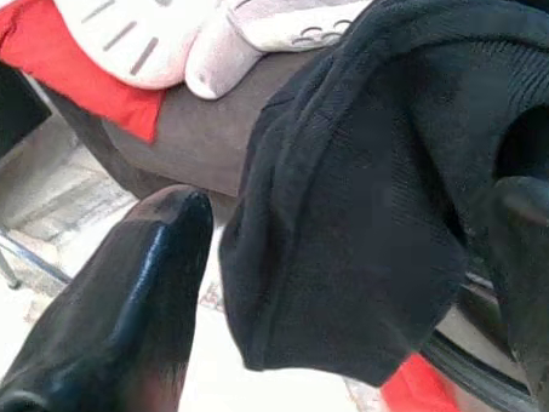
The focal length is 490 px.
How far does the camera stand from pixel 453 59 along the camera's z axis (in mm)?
100

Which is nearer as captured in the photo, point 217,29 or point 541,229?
point 541,229

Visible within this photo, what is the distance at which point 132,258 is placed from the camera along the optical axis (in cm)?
6.8

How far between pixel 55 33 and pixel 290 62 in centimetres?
39.7

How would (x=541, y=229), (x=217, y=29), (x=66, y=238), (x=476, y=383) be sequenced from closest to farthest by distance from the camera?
1. (x=541, y=229)
2. (x=476, y=383)
3. (x=217, y=29)
4. (x=66, y=238)

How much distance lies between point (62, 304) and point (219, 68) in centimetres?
71.8

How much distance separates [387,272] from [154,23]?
2.256 feet

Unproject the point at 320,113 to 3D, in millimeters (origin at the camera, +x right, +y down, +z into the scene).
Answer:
(11, -23, 120)

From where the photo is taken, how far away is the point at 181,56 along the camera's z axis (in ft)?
2.480

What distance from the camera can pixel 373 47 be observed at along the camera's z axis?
4.08 inches

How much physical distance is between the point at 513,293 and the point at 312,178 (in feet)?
0.183

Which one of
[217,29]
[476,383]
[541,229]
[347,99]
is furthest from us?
[217,29]

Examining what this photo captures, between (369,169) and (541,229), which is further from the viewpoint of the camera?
(369,169)

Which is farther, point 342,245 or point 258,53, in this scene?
point 258,53

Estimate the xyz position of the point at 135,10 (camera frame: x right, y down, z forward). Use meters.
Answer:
(-0.206, -0.289, 0.716)

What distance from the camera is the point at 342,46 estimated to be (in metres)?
0.112

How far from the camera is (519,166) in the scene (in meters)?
0.107

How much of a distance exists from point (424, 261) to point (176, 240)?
85 millimetres

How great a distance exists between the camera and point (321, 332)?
0.163m

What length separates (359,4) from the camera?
663 mm

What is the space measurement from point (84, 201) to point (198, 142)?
27.24 inches

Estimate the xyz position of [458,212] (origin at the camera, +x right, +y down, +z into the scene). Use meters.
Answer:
(0.041, 0.001, 0.109)

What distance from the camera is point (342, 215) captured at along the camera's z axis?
13.1 centimetres
